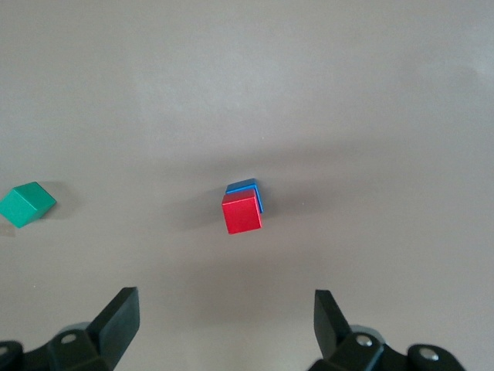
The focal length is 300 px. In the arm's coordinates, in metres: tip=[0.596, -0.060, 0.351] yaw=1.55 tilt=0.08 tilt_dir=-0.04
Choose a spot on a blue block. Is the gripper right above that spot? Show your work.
Blue block: pixel (245, 185)
Going straight down, the gripper lands at: (240, 185)
Error right in the picture: about 0.009 m
Error up in the picture: about 0.000 m
Picture right, in the arm's axes = (cos(yaw), sin(yaw)) = (cos(1.55), sin(1.55)) = (0.021, 1.000)
Picture up, in the arm's axes = (-sin(yaw), cos(yaw)) = (-1.000, 0.021)
Move = error right * picture right + error up * picture up = 0.009 * (0.021, 1.000) + 0.000 * (-1.000, 0.021) = (0.000, 0.009) m
New position = tip + move = (0.596, -0.060) + (0.000, 0.009) = (0.596, -0.051) m
Distance to move = sqrt(0.000^2 + 0.009^2) = 0.009 m
Lined up (within 0.02 m)? 0.009 < 0.02, so yes
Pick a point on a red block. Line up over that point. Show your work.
Red block: pixel (241, 205)
Going straight down, the gripper lands at: (240, 185)
Error right in the picture: about 0.002 m
Error up in the picture: about -0.018 m
Picture right, in the arm's axes = (cos(yaw), sin(yaw)) = (cos(1.55), sin(1.55)) = (0.021, 1.000)
Picture up, in the arm's axes = (-sin(yaw), cos(yaw)) = (-1.000, 0.021)
Move = error right * picture right + error up * picture up = 0.002 * (0.021, 1.000) + (-0.018) * (-1.000, 0.021) = (0.018, 0.002) m
New position = tip + move = (0.596, -0.060) + (0.018, 0.002) = (0.614, -0.058) m
Distance to move = sqrt(0.018^2 + 0.002^2) = 0.018 m
Lined up before moving (within 0.02 m)? 0.018 < 0.02, so yes
